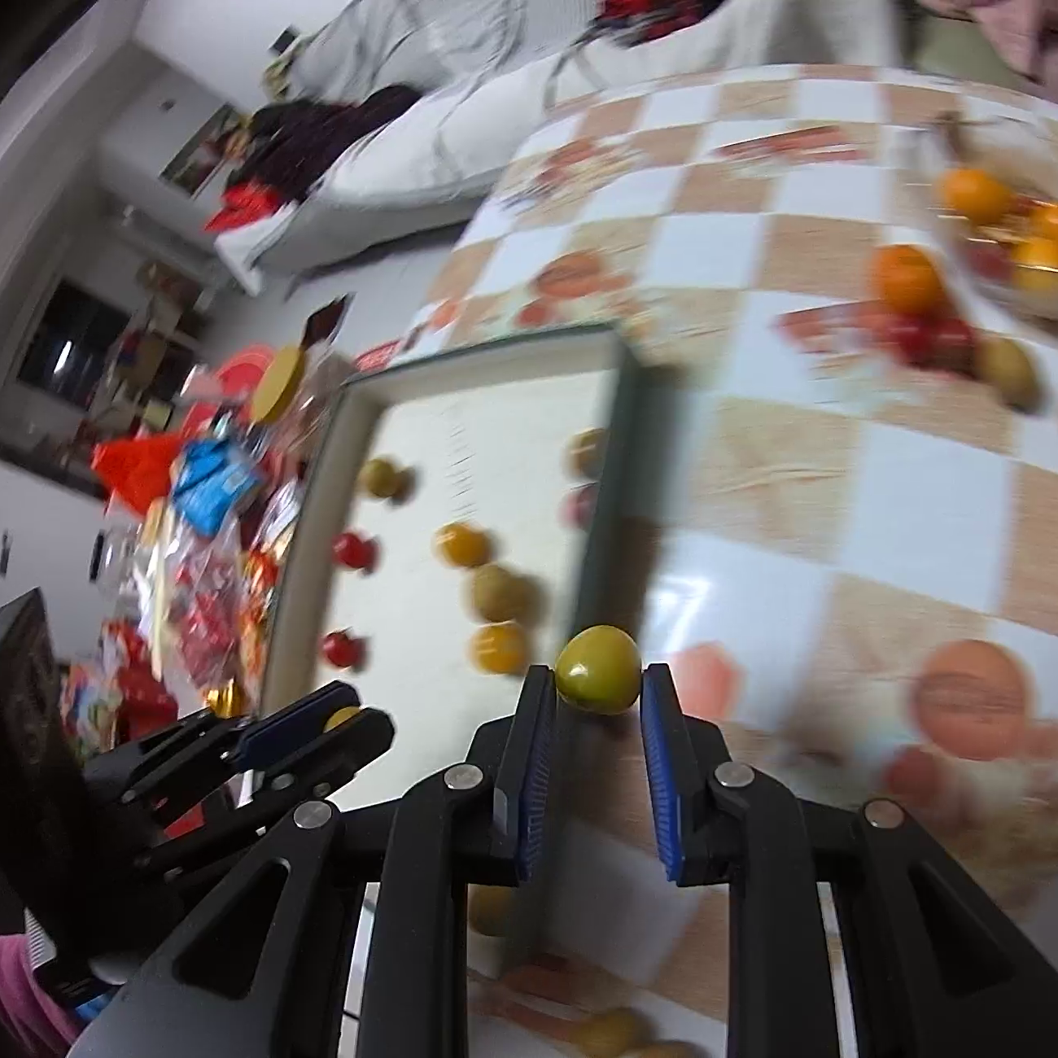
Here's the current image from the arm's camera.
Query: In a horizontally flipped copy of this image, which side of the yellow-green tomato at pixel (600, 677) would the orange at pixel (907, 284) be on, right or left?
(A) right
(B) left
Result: (B) left
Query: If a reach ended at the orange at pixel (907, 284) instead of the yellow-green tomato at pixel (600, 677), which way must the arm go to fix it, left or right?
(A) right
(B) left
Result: (B) left
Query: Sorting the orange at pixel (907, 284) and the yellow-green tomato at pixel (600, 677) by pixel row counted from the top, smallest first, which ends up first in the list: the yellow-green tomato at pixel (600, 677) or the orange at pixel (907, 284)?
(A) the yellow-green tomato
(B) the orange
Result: (B) the orange
